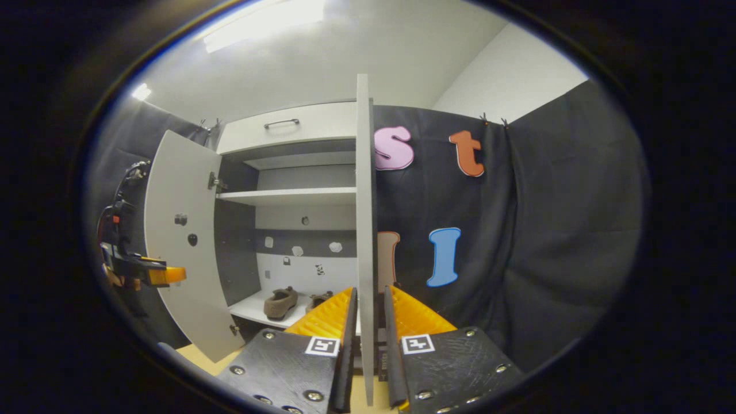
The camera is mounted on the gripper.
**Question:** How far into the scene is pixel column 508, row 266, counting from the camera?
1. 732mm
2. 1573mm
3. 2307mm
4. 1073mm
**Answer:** 1. 732mm

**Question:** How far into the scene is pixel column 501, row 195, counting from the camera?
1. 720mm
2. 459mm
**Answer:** 1. 720mm

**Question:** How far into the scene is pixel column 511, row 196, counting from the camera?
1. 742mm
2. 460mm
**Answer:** 1. 742mm

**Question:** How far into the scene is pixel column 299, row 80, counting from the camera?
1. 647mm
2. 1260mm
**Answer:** 2. 1260mm

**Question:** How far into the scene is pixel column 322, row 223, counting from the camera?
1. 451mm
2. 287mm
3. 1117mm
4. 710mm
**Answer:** 4. 710mm

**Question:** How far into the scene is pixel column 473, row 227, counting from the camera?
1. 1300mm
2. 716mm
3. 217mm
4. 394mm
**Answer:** 2. 716mm

